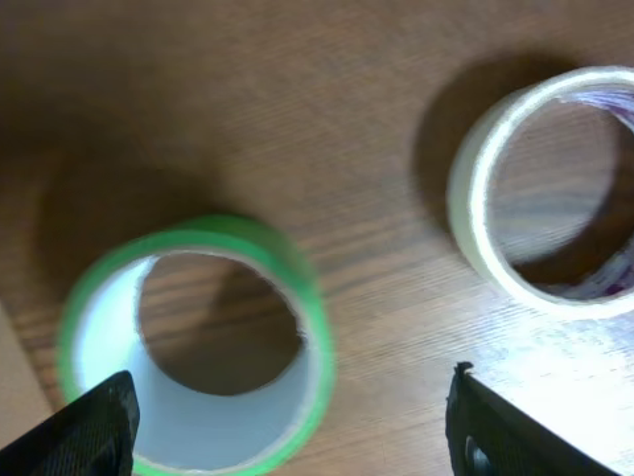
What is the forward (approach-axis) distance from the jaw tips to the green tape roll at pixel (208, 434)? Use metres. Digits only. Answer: 0.046
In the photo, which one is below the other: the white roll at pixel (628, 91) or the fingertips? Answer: the fingertips
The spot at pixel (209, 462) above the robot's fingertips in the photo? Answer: no
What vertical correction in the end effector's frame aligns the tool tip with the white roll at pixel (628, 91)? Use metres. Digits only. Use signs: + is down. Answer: -0.055
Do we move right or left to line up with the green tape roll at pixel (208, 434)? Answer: left
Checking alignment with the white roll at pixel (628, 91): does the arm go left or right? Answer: right
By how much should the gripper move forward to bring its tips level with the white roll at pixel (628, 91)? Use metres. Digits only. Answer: 0.090
